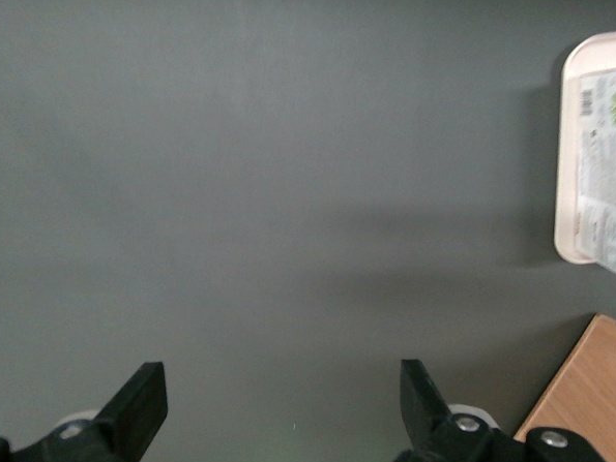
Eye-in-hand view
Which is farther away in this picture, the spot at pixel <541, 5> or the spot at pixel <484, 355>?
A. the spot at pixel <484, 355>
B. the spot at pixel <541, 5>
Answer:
A
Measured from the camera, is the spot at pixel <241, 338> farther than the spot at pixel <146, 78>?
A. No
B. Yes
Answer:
B
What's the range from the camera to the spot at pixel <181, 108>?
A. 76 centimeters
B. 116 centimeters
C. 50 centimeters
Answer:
C
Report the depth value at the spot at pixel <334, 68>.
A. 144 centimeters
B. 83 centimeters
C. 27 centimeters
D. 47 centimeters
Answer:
D
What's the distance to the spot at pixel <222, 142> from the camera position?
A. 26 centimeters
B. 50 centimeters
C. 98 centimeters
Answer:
B
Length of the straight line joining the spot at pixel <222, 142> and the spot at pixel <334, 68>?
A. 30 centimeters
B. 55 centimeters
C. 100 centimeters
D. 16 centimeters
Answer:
D
